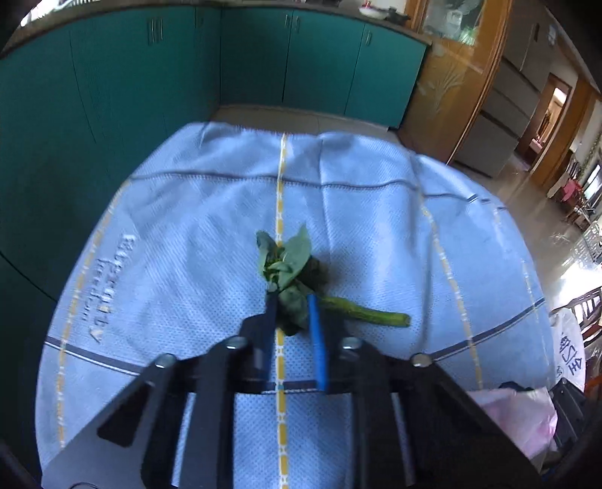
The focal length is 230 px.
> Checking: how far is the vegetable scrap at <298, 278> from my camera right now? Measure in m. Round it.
0.13 meters
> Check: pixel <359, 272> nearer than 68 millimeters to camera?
no
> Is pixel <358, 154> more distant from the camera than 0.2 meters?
yes
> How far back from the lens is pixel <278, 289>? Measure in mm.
124 millimeters
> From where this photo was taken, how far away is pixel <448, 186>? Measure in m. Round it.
0.25 meters
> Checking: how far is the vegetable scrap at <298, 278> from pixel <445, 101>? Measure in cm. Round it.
135 centimeters
